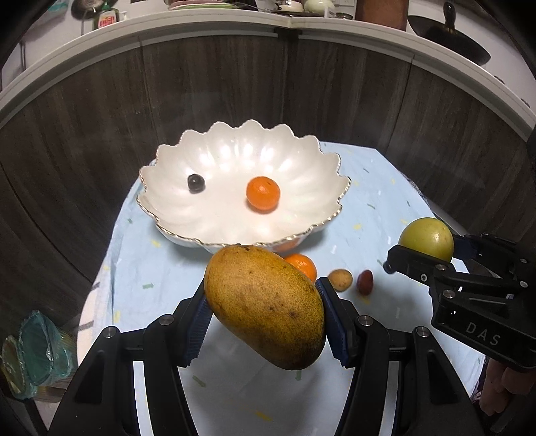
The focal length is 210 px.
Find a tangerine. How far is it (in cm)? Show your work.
Position in the image: (263, 194)
Edge pixels: (246, 195), (280, 195)
Size in pixels = 280 - 246 = 34 px
Actual size: about 4.6 cm
Depth = focal length * actual size / size in pixels = 210 * 4.6 / 34 = 28.4 cm
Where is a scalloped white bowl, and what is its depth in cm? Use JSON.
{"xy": [328, 167], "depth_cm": 29.0}
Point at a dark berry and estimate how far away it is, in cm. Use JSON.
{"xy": [195, 181], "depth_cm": 29.1}
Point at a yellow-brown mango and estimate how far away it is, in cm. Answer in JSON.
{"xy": [267, 306], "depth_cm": 8.7}
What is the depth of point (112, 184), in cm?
39.8
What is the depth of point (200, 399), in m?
0.135
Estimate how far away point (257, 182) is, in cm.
26.4
